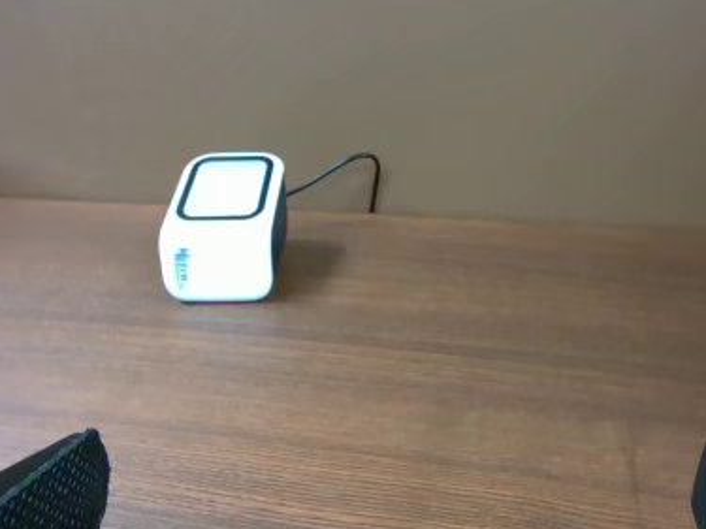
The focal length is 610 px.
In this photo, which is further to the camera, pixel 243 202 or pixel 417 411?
pixel 243 202

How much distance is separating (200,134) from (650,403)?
1.638 feet

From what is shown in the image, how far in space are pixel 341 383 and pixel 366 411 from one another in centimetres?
3.3

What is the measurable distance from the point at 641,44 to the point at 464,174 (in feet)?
0.652

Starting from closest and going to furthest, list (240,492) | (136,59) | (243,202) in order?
(240,492) → (243,202) → (136,59)

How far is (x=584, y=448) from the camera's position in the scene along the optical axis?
0.339 m

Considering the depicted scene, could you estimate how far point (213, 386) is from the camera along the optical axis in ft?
1.351

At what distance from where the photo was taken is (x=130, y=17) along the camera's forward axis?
0.606 meters

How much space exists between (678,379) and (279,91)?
0.438 meters

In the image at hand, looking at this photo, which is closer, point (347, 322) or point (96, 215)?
point (347, 322)

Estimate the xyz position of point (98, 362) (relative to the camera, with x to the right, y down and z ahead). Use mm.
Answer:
(-176, 68, 444)

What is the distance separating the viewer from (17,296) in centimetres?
53.5

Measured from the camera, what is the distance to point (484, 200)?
2.015ft

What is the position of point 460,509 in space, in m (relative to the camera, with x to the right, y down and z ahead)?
(0.055, 0.124, 0.310)

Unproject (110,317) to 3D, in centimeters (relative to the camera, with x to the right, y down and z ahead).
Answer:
(-18.9, 4.1, 49.7)

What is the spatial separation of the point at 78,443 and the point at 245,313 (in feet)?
1.307

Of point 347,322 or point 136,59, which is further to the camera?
point 136,59

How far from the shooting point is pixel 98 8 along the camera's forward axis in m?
0.608

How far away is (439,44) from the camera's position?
547mm

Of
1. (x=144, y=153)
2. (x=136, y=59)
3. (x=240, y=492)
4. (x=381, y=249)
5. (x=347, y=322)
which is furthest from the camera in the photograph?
(x=144, y=153)

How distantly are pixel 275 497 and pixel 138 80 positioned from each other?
0.474m

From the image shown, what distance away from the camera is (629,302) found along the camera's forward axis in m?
0.468

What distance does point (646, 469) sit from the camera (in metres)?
0.322
